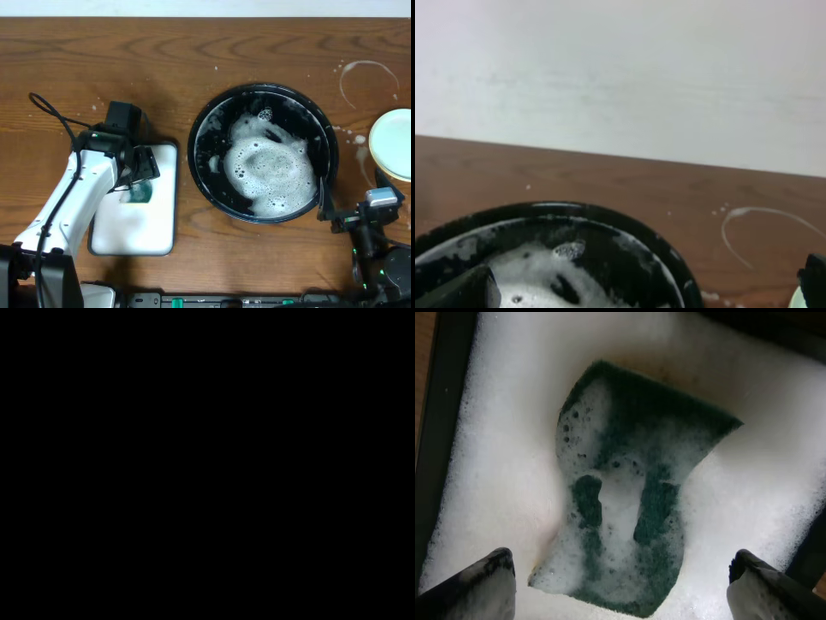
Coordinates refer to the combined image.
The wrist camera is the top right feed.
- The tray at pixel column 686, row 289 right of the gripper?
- yes
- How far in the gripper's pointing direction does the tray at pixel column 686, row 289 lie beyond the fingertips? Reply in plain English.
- The axial distance from the jaws to the tray at pixel column 686, row 289 is 0.177 meters.
